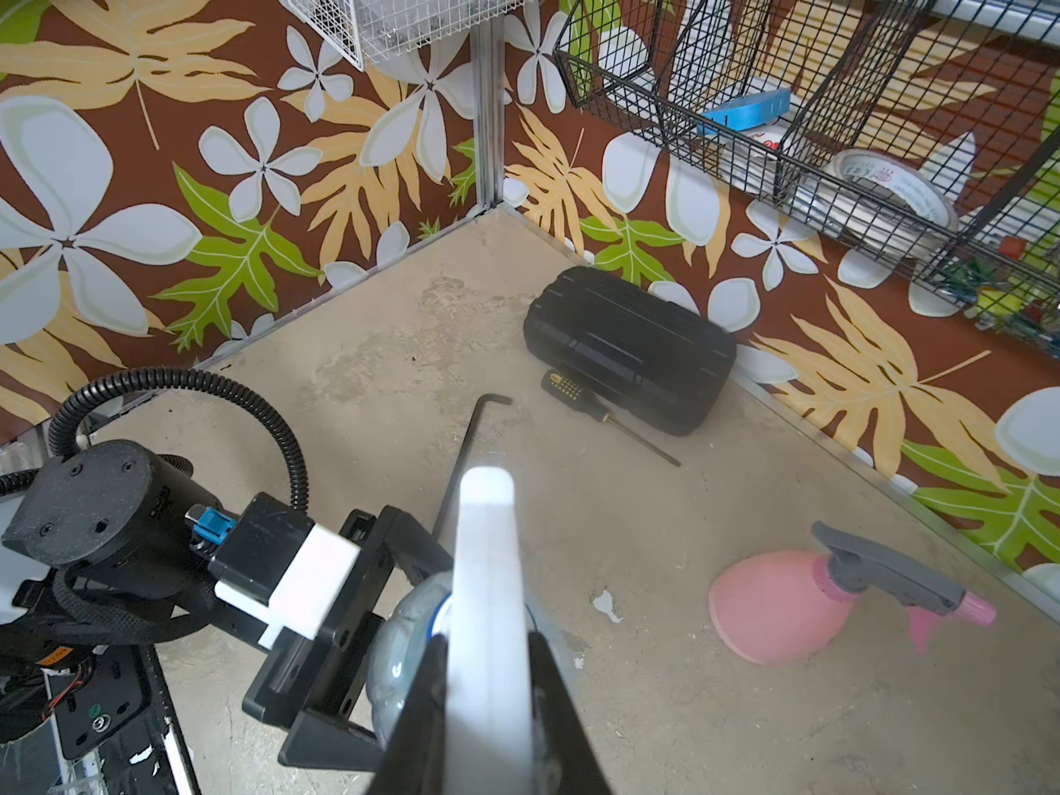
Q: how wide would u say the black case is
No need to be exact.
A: 142 millimeters.
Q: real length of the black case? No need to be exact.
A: 241 millimeters.
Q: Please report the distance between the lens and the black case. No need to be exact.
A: 543 millimeters.
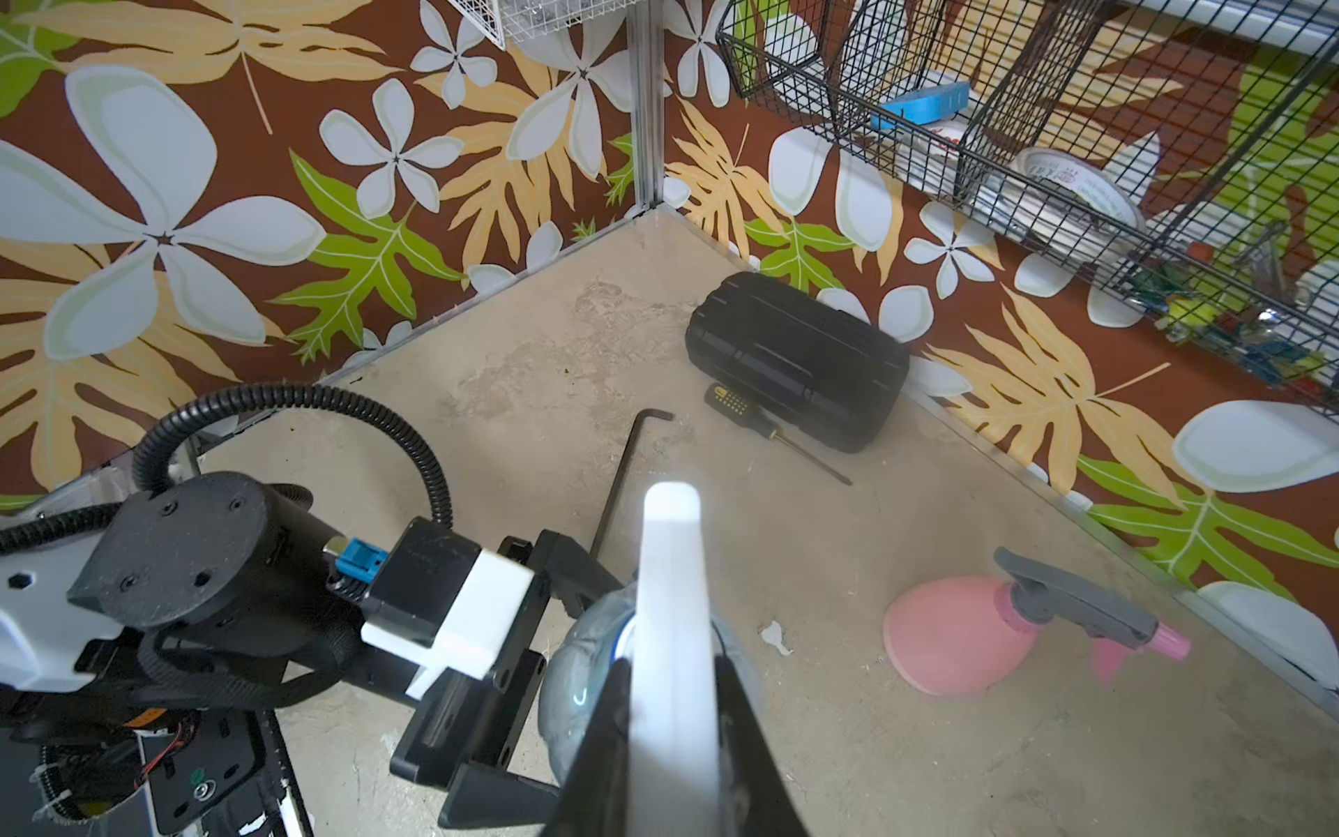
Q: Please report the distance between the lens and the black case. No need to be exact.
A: 532 millimeters.
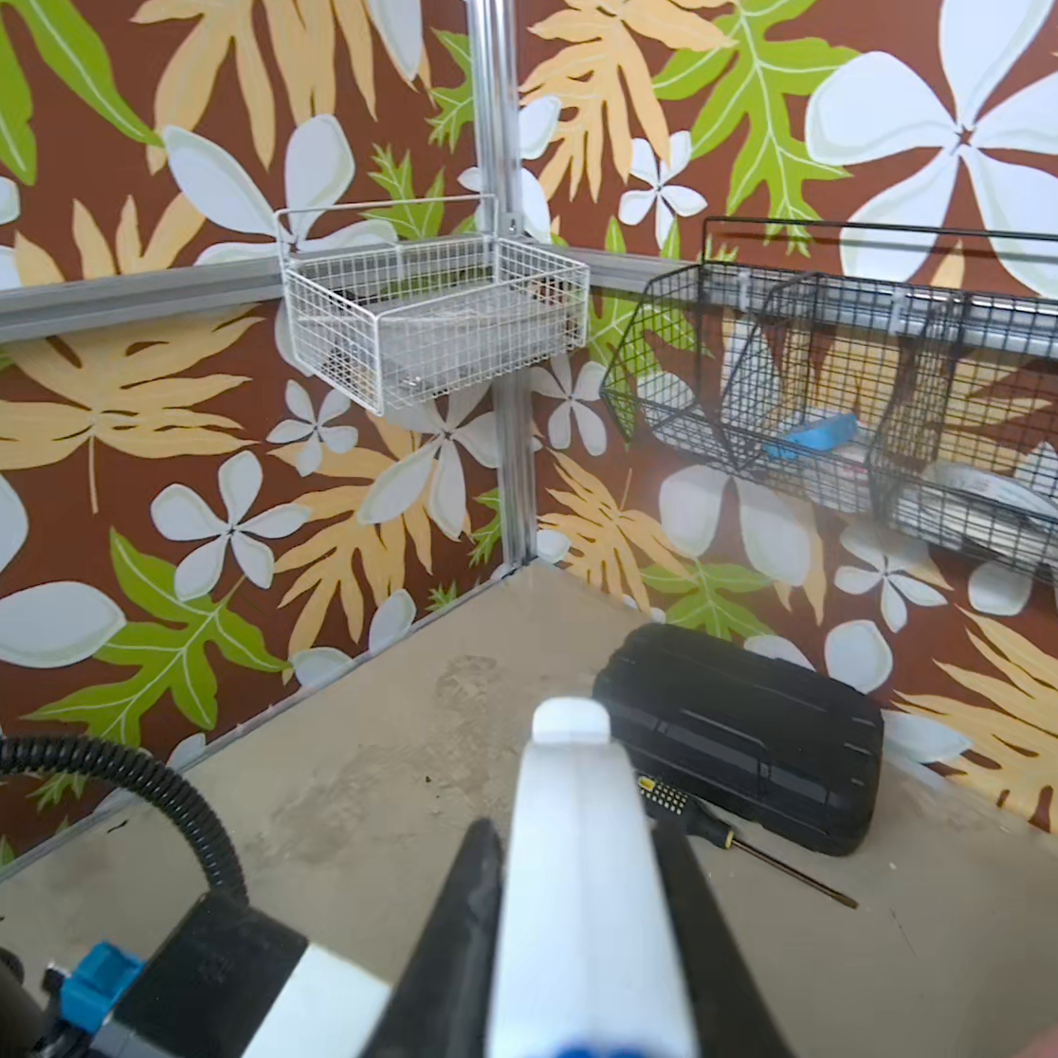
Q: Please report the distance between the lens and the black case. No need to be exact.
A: 556 millimeters.
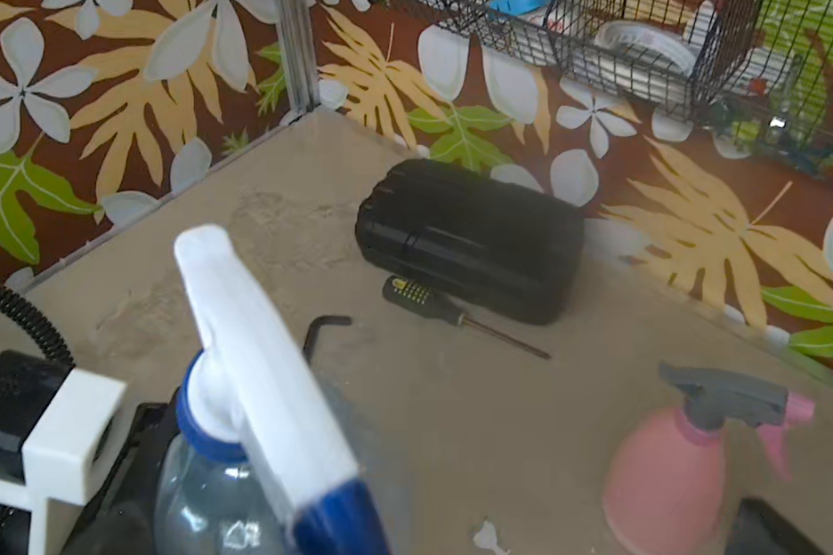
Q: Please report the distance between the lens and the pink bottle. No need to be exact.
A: 436 millimeters.
